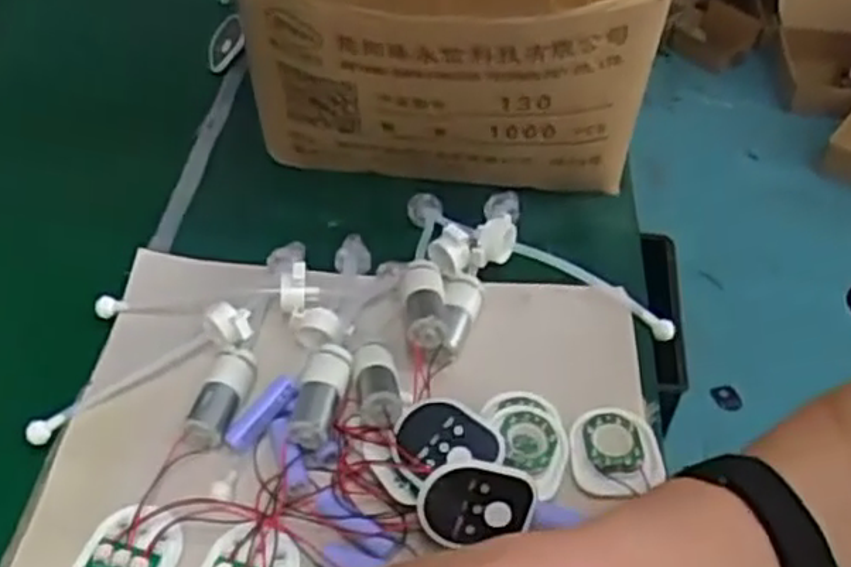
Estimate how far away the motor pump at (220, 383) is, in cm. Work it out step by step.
Opposite edges: (238, 306), (209, 448)
Actual size ~ 8.7 cm
Size in pixels = sqrt((238 - 209)**2 + (448 - 306)**2) = 145 px
Focal length ~ 910 px
Distance = focal length * actual size / size in pixels = 910 * 8.7 / 145 = 54.6 cm
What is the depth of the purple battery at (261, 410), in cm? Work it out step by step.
Opposite edges: (227, 448), (296, 383)
Actual size ~ 5.4 cm
Size in pixels = sqrt((296 - 227)**2 + (448 - 383)**2) = 95 px
Distance = focal length * actual size / size in pixels = 910 * 5.4 / 95 = 51.7 cm
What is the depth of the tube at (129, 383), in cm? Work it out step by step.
Opposite edges: (25, 441), (206, 336)
Actual size ~ 12.5 cm
Size in pixels = sqrt((206 - 25)**2 + (441 - 336)**2) = 209 px
Distance = focal length * actual size / size in pixels = 910 * 12.5 / 209 = 54.4 cm
